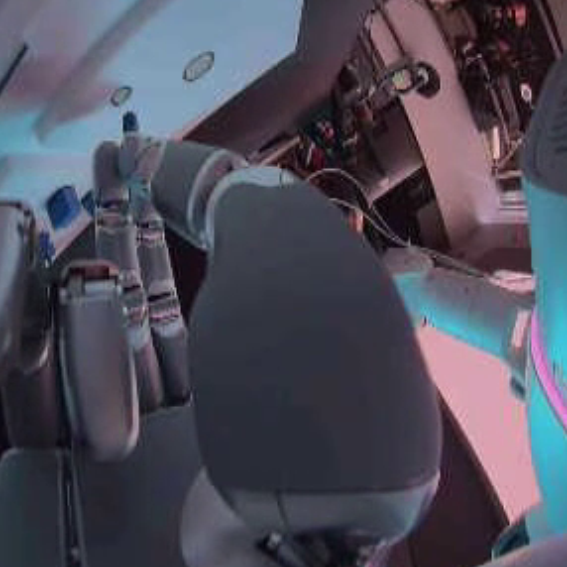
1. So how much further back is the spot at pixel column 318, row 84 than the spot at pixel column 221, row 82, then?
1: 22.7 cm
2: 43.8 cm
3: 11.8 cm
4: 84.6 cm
1
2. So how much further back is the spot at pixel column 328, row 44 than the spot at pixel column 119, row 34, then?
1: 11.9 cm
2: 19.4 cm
2
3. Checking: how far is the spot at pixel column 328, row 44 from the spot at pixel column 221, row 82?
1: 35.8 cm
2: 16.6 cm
2
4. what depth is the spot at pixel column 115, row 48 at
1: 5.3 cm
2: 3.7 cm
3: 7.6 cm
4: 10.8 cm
3
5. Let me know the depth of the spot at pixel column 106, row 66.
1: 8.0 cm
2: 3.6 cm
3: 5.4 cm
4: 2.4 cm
1
